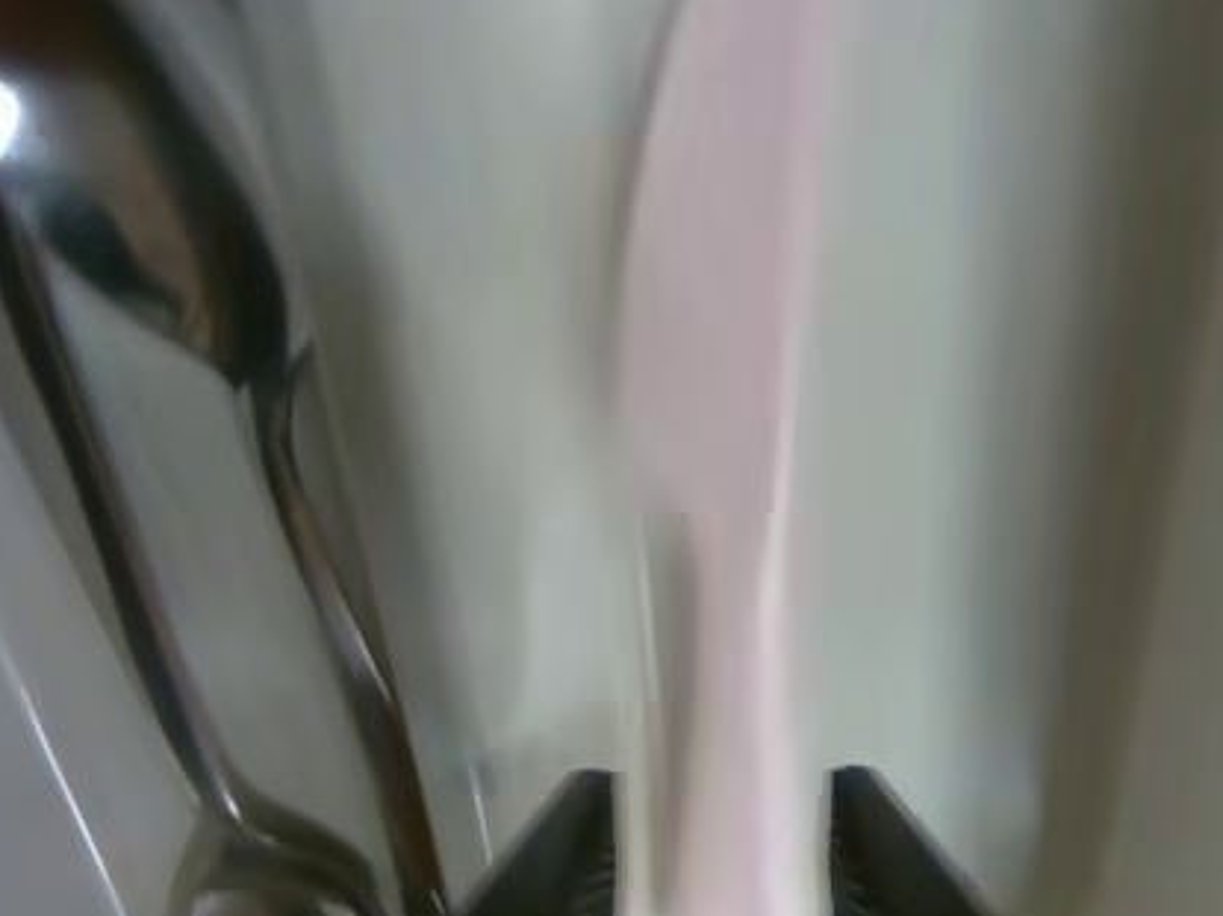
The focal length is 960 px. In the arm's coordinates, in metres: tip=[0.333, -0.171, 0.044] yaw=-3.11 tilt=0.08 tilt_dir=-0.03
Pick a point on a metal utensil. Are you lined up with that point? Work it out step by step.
Metal utensil: at (89, 148)
Spot straight below the gripper: (755, 556)
Gap right in the image ≈ -0.083 m
Gap up in the image ≈ 0.057 m
Image right, in the arm's axes = (cos(yaw), sin(yaw)) = (cos(-3.11), sin(-3.11)) = (-1.000, -0.032)
Image up, in the arm's axes = (-sin(yaw), cos(yaw)) = (0.032, -1.000)
Move = gap right · image right + gap up · image up = -0.083 · (-1.000, -0.032) + 0.057 · (0.032, -1.000) = (0.085, -0.054) m
Target = tip + move = (0.333, -0.171) + (0.085, -0.054) = (0.418, -0.225) m
Distance to move = √(0.085² + (-0.054)²) = 0.101 m
Lined up (within 0.02 m)? 0.101 ≥ 0.02, so no
